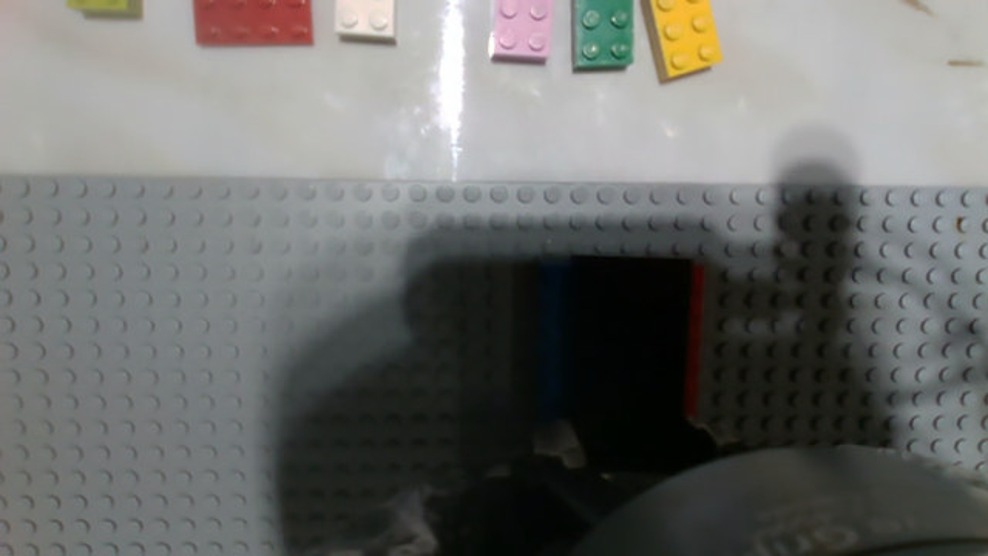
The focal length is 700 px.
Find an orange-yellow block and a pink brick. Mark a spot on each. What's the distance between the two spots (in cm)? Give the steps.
Orange-yellow block: at (684, 48), depth ≈ 19.7 cm
Pink brick: at (519, 45), depth ≈ 19.5 cm
Gap across the image ≈ 4.6 cm
Depth gap = 19.7 - 19.5 = 0.2 cm
Total distance = √(gap across the image² + depth gap²) = √(4.6² + 0.2²) = 4.6 cm
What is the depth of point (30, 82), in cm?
19.6
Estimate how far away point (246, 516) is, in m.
0.22
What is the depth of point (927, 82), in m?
0.21
